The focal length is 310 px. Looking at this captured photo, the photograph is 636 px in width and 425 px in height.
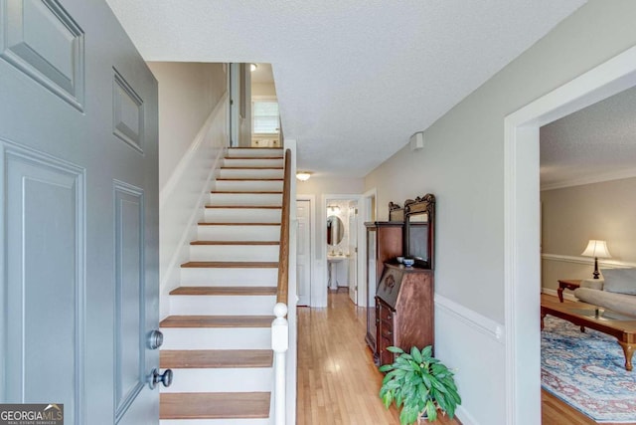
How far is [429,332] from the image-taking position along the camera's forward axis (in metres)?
2.76

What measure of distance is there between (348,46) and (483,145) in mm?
1086

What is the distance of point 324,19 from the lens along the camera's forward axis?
53.4 inches

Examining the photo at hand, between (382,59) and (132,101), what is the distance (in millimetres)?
1297

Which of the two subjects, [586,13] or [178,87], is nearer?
[586,13]

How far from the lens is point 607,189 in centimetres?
531

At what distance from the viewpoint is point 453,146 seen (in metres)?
2.41

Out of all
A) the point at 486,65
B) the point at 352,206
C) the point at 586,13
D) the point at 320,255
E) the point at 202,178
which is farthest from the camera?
the point at 352,206

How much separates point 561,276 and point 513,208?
624 cm

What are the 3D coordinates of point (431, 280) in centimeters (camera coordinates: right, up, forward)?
(101, -60, 277)

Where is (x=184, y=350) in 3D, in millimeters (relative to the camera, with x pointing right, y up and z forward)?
(-883, -912, 2061)

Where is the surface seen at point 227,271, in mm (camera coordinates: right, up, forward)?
(-746, -481, 2561)

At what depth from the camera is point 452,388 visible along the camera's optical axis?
2.23 m

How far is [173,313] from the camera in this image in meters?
2.31

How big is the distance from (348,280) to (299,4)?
647 cm

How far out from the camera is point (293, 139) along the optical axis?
10.5 feet

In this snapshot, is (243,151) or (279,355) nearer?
(279,355)

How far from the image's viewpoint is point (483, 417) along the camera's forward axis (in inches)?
78.6

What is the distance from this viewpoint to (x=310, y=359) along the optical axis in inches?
133

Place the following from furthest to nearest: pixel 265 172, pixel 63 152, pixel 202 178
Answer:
pixel 265 172 → pixel 202 178 → pixel 63 152

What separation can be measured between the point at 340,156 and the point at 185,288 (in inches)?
96.4

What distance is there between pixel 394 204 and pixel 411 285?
141 centimetres

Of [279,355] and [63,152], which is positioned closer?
[63,152]
